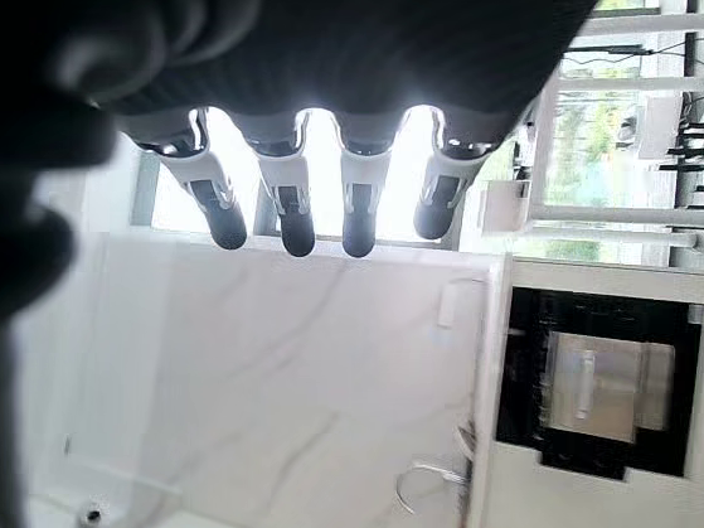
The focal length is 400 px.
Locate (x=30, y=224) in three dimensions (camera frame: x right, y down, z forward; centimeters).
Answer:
(-5.0, -0.6, 5.9)

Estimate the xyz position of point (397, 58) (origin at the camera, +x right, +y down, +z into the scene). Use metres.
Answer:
(0.005, -0.025, 0.049)

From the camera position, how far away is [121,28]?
3.8 cm

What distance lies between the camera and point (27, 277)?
6.4 centimetres

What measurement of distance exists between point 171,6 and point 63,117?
1.9cm

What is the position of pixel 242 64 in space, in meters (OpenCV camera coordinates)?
(-0.013, -0.023, 0.046)

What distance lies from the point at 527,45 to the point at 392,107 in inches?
0.68

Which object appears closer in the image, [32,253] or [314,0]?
[314,0]

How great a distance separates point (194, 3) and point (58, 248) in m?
0.06

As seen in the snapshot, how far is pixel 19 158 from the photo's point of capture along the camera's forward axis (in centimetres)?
4.7

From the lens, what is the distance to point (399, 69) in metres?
0.05

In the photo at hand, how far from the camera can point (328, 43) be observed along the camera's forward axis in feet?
0.15

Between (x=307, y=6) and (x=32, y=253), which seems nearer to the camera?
(x=307, y=6)

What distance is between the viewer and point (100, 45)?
39 millimetres

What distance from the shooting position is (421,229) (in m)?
0.15

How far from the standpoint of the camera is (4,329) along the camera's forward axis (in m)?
0.07

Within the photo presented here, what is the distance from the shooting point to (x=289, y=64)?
4.7 centimetres

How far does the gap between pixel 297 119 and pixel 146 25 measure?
0.03m

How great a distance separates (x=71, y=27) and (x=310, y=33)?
0.02 metres

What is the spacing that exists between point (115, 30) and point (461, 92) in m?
0.04
